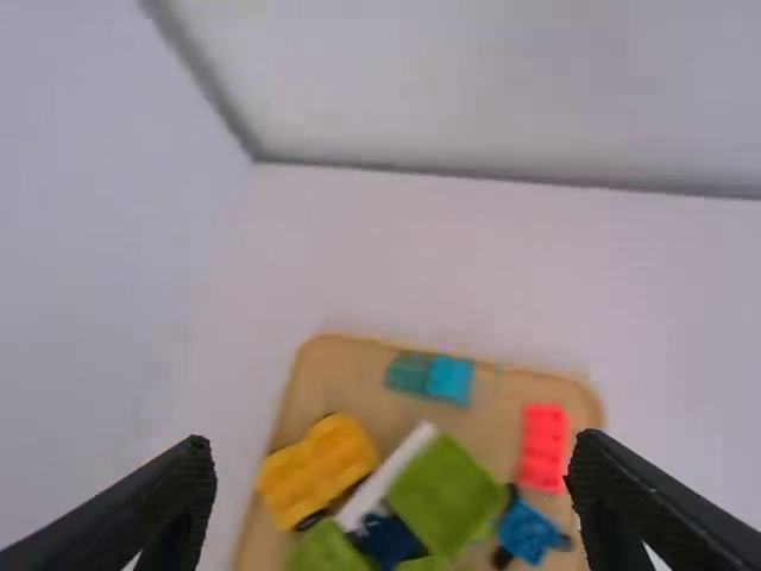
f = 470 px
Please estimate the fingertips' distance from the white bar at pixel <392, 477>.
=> approximately 26.8cm
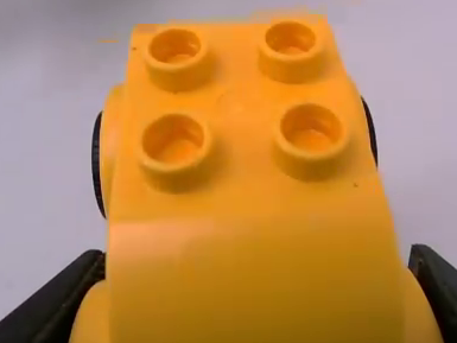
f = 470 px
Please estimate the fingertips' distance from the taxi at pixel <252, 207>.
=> approximately 3.9cm
